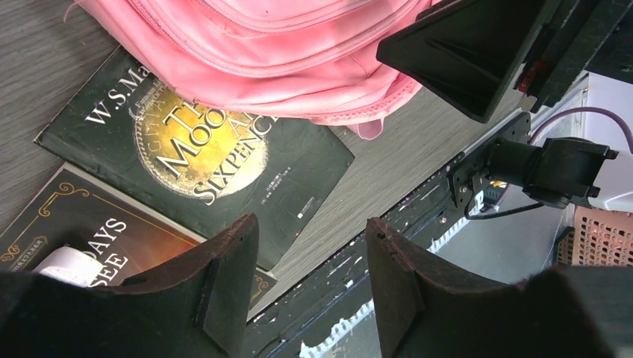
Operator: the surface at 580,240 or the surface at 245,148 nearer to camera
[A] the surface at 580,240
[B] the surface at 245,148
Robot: B
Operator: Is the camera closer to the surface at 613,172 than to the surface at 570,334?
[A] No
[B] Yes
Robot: A
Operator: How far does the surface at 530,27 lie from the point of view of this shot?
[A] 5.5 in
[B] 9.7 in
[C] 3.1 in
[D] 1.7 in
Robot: A
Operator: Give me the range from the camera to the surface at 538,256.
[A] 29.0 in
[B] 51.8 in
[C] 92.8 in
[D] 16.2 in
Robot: A
